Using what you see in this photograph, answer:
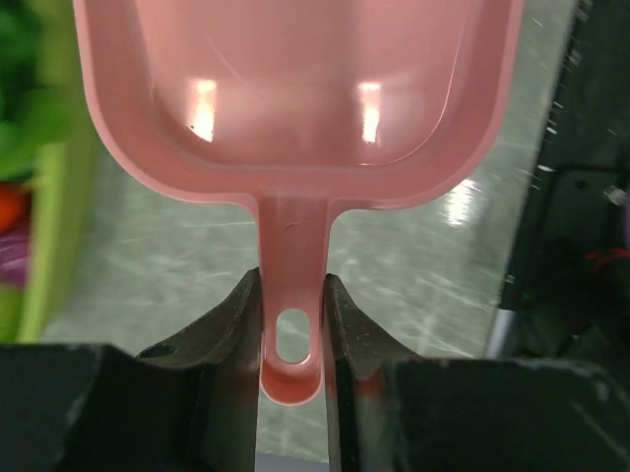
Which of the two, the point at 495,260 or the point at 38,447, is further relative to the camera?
the point at 495,260

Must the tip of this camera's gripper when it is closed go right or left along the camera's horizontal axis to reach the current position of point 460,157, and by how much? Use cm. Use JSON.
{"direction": "right", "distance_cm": 5.6}

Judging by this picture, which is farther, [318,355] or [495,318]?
[495,318]

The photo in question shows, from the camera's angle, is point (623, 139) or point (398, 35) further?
point (623, 139)

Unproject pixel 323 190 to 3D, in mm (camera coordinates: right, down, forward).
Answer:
(3, -17, 137)

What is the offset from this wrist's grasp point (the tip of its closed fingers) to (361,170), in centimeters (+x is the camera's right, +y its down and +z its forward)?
(2.5, -4.5, 0.3)

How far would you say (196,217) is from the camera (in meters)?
0.321

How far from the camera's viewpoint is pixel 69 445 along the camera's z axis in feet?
0.112

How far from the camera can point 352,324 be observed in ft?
0.312

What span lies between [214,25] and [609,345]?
222 mm

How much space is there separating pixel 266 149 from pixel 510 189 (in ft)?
0.638

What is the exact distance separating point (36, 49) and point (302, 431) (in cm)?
39.4

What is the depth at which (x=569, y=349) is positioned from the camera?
0.234 m

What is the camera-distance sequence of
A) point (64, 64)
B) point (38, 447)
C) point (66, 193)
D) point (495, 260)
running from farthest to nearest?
point (495, 260) → point (66, 193) → point (64, 64) → point (38, 447)

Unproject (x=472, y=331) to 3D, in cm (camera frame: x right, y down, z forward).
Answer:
(13.3, 7.9, 32.3)

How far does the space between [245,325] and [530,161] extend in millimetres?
242

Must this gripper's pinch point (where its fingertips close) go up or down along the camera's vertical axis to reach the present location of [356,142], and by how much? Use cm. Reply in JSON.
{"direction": "up", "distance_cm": 5.6}

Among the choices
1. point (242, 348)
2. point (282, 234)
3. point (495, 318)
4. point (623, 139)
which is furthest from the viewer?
point (495, 318)

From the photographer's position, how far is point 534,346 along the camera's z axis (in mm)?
306

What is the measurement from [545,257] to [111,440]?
0.302 metres

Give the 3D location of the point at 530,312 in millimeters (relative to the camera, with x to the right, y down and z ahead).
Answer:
(163, 56, 289)

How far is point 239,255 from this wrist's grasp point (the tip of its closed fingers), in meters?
0.189

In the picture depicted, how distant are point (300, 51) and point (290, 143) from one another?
33 millimetres

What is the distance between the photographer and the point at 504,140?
0.256 m

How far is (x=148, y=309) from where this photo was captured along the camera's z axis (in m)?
0.375

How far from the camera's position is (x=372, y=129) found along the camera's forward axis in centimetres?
15.3

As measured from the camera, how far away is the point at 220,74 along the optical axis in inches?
5.68
